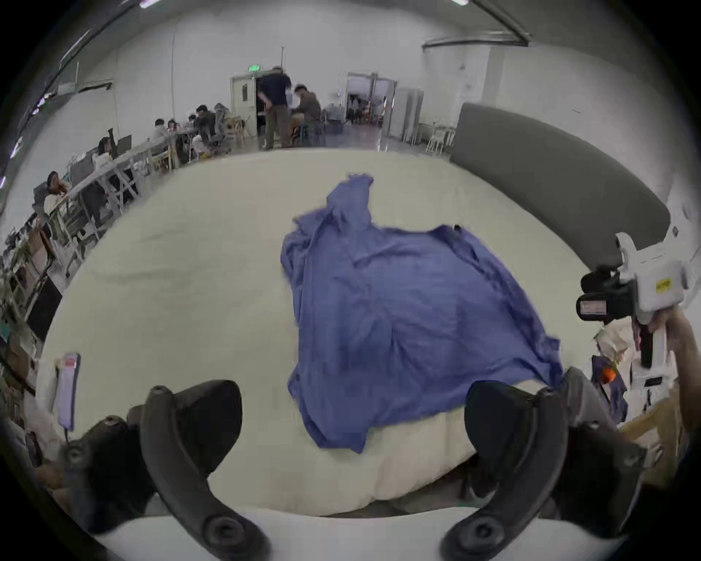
Seen from the camera, the spot at column 368, row 445 lies at a depth of 18 centimeters.
The distance from the camera to the spot at column 339, row 326 comes out to 27 centimeters.
Weighing the spot at column 344, row 411 against the spot at column 400, row 344 for camera distance, the nearer is the spot at column 344, row 411.
The distance from the camera to the spot at column 254, row 149 comes out to 363 centimeters.
The camera is separated from the spot at column 267, row 323 by 27 centimeters.
Relative to the camera, the spot at column 263, row 180 sits at a depth of 68 centimeters.
